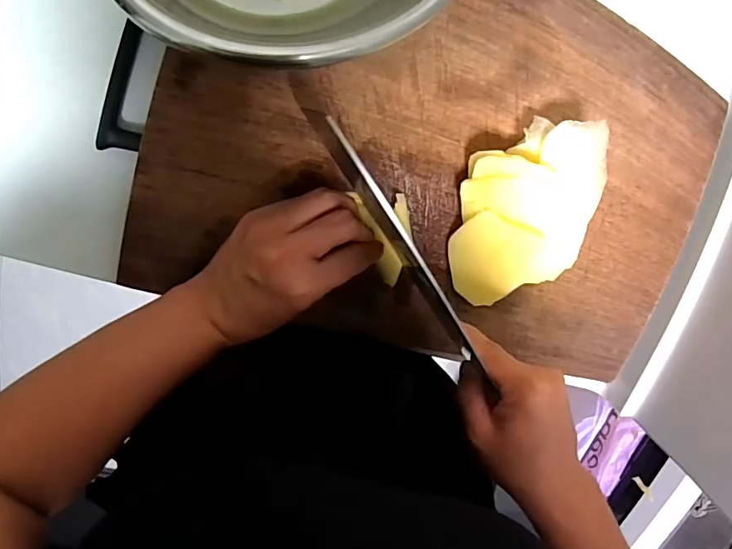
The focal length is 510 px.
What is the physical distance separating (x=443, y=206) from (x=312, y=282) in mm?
119

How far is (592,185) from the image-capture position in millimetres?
324

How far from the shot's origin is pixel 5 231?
0.971 ft

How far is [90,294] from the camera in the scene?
3.899 feet

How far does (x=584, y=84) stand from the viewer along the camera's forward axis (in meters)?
0.332

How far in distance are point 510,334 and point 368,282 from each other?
132 millimetres

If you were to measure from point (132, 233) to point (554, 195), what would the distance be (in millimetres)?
272

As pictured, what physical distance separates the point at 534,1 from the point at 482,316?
23.7 cm

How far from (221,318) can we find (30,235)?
0.518ft

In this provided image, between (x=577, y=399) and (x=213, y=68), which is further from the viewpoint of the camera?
(x=577, y=399)

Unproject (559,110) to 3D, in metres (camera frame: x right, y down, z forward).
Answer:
(0.138, -0.118, 0.335)

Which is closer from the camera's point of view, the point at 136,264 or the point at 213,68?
the point at 213,68

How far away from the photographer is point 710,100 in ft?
1.182

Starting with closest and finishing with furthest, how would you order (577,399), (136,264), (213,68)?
(213,68)
(136,264)
(577,399)

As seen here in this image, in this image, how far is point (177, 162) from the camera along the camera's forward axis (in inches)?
11.44

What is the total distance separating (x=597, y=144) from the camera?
312mm

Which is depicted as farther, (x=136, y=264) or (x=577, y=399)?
(x=577, y=399)

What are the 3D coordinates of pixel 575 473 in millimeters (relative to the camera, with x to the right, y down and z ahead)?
(129, 119, 277)

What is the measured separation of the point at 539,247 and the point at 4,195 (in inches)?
14.38

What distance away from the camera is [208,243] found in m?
0.320

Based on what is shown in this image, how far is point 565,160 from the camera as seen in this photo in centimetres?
31.3

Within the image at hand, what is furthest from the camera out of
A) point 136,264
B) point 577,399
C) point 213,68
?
point 577,399

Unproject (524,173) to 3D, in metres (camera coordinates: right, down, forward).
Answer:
(0.098, -0.063, 0.303)
